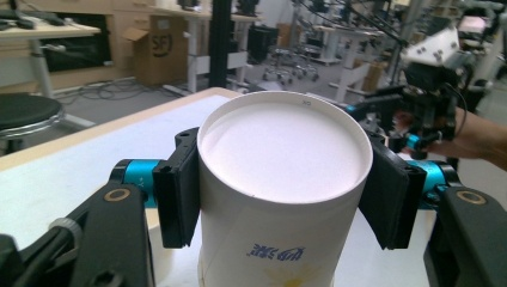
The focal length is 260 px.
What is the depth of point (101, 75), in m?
2.456
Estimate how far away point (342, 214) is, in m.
0.074
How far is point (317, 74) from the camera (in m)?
3.703
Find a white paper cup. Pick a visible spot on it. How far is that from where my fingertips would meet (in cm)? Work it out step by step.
Where the fingertips would meet: pixel (277, 157), depth ≈ 11.2 cm
White paper cup: pixel (283, 146), depth ≈ 8.5 cm
Ahead = object depth - fingertip depth = 8.5 - 11.2 = -2.7 cm
Right of the fingertips ≈ 0.0 cm
Down from the fingertips ≈ -0.5 cm
Distance = √(ahead² + right² + down²) = √((-2.7)² + 0.0² + (-0.5)²) = 2.7 cm
